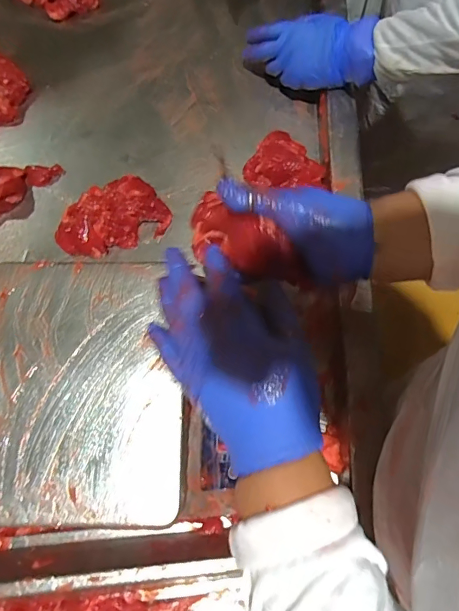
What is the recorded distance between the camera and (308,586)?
0.754 ft

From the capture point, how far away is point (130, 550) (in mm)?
411

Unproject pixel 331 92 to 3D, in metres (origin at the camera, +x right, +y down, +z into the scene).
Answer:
(0.135, -0.281, 0.558)

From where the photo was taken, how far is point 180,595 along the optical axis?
0.426 meters

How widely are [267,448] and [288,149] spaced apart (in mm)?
404

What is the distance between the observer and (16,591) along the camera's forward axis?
38.5 cm

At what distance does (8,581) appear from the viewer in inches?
15.37

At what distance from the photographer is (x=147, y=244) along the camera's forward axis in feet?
1.816

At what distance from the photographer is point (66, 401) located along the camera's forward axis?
0.372 metres

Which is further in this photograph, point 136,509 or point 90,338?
point 90,338

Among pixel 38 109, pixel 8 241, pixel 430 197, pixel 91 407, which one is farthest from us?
pixel 38 109

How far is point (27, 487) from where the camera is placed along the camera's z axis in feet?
1.153

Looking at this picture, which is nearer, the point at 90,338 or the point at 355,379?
the point at 90,338

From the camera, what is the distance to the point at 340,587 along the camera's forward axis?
229 mm

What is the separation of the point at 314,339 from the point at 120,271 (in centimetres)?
23.2

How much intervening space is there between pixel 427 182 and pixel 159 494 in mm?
331

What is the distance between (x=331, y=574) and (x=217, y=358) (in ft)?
0.450

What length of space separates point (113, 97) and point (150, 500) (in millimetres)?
546

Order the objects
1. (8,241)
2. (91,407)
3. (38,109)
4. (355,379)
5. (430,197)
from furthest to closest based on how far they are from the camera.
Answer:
(38,109)
(8,241)
(355,379)
(91,407)
(430,197)

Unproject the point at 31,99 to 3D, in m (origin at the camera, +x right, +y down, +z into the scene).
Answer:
(-0.287, -0.300, 0.624)

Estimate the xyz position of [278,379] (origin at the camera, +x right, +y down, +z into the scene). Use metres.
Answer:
(0.031, 0.047, 0.272)

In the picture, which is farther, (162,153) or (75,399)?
(162,153)

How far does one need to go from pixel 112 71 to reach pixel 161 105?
9.3cm
